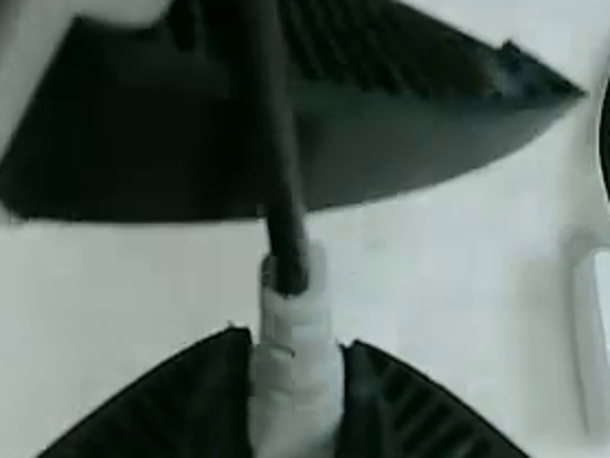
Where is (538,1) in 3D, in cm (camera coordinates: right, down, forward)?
(6.8, -6.6, 28.8)

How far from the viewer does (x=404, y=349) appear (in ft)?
0.833

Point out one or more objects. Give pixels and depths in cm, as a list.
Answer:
- small white two-prong plug [281,448]: 12.0 cm

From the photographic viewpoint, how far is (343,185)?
109 mm

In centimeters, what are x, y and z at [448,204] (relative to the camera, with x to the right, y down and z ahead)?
(3.9, -0.6, 26.7)

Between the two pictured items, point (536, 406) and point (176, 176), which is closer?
point (176, 176)

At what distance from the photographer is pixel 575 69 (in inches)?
11.04

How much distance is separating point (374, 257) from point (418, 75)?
0.514 feet

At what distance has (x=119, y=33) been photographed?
0.281ft

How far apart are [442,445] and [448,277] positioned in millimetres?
152

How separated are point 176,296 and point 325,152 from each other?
6.36 inches

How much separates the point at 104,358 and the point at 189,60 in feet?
0.573

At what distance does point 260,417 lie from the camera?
0.120 metres

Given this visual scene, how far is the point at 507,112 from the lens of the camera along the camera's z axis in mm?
116

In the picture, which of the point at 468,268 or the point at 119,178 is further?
the point at 468,268

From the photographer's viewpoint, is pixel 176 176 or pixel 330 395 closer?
pixel 176 176

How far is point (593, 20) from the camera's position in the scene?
285mm

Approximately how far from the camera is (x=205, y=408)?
114mm
